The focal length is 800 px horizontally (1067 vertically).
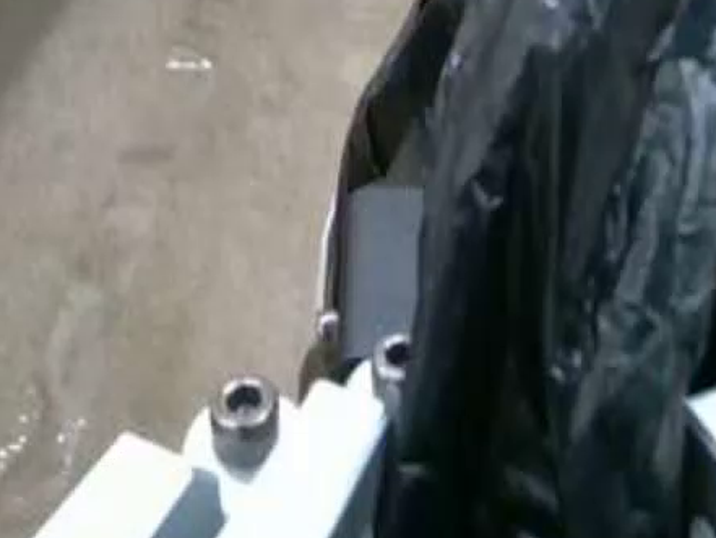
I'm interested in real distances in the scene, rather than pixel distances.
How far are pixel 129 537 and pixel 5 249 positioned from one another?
2.257ft

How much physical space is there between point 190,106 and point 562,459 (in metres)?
0.854

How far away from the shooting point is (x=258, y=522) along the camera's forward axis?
7.8 cm

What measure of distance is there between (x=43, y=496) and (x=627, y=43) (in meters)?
0.593

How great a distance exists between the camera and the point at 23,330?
662mm

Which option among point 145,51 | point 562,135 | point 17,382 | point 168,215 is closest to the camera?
point 562,135

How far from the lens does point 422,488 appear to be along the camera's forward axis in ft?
0.278

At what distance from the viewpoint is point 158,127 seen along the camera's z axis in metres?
0.852

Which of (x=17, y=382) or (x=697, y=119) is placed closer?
(x=697, y=119)

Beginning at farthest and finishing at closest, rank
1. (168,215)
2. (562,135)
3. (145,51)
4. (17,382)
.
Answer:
1. (145,51)
2. (168,215)
3. (17,382)
4. (562,135)

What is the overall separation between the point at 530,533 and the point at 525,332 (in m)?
0.015

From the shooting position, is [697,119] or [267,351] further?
[267,351]

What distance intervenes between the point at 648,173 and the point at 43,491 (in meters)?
0.590

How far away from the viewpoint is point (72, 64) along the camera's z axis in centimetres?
87.0

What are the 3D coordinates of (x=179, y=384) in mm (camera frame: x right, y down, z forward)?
(-150, 71, 680)

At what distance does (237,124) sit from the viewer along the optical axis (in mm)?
896

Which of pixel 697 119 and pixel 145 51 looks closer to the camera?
pixel 697 119

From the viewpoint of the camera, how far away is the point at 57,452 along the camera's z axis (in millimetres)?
614

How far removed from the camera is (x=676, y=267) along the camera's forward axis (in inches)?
2.98

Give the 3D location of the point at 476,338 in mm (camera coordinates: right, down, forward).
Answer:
(12, 5, 79)

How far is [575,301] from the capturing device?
73mm

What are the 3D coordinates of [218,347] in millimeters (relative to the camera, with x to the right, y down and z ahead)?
(-123, 50, 713)
